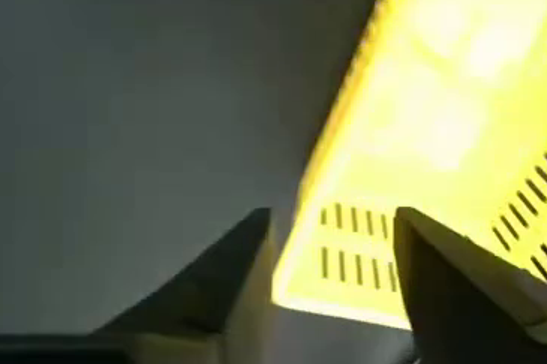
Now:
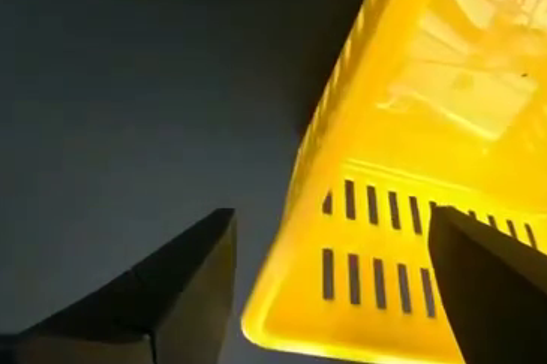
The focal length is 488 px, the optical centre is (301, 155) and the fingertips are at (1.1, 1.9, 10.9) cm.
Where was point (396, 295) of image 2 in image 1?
[371, 278]
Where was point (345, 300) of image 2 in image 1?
[337, 279]
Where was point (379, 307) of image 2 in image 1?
[360, 284]
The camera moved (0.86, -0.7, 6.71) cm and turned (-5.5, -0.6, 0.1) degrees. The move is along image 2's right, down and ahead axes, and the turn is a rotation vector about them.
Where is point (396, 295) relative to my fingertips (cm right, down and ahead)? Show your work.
Same point in image 1: (371, 278)
Lens distortion: small
Corrected for the turn = (371, 278) rotated by (5.5, 0.6, -0.1) degrees = (375, 229)
Disparity in y = 229 - 295 = -66 px
Pixels from centre = 229 - 155 = 74 px
Depth = (focal length · move down - pixels from centre · move ahead) / disparity = (488 · (-0.7) - 74 · 6.71) / (-66) = (-341.6 - 496.54) / (-66) = -838.14 / (-66) = 12.7 cm
Right of the camera = (x - centre x) · depth / focal length = (396 - 301) · 12.7 / 488 = 2.5 cm
Down from the camera = (y - centre y) · depth / focal length = (295 - 155) · 12.7 / 488 = 3.6 cm
Offset = (right, down, depth) - fingertips = (2.5, 3.6, 12.7) - (1.1, 1.9, 10.9) = (1.4, 1.7, 1.8) cm
Between the fingers? no
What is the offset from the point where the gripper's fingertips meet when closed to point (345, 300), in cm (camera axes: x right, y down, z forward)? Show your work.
Same point in image 1: (337, 279)
Lens distortion: small
Corrected for the turn = (337, 279) rotated by (5.5, 0.6, -0.1) degrees = (342, 230)
Disparity in y = 230 - 300 = -70 px
Pixels from centre = 230 - 155 = 75 px
Depth = (focal length · move down - pixels from centre · move ahead) / disparity = (488 · (-0.7) - 75 · 6.71) / (-70) = (-341.6 - 503.25) / (-70) = -844.85 / (-70) = 12.1 cm
Right of the camera = (x - centre x) · depth / focal length = (345 - 301) · 12.1 / 488 = 1.1 cm
Down from the camera = (y - centre y) · depth / focal length = (300 - 155) · 12.1 / 488 = 3.6 cm
Offset = (right, down, depth) - fingertips = (1.1, 3.6, 12.1) - (1.1, 1.9, 10.9) = (0.0, 1.7, 1.2) cm
Between the fingers? no
